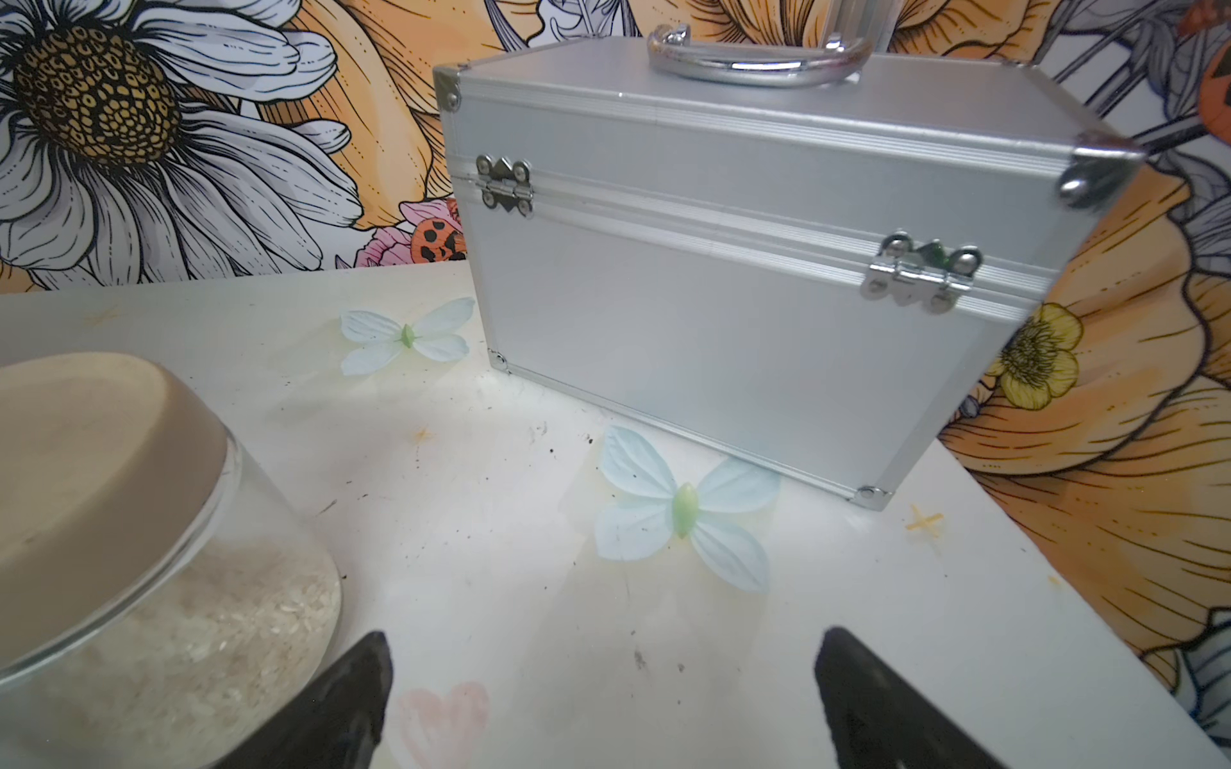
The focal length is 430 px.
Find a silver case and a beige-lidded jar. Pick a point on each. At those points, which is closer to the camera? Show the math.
Silver case: at (673, 289), depth ~ 19.6 cm
Beige-lidded jar: at (173, 588), depth ~ 11.0 cm
Depths: 11.0 < 19.6
Closer to the camera: beige-lidded jar
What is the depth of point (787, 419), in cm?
21.0
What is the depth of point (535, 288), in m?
0.234
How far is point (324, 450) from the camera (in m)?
0.249
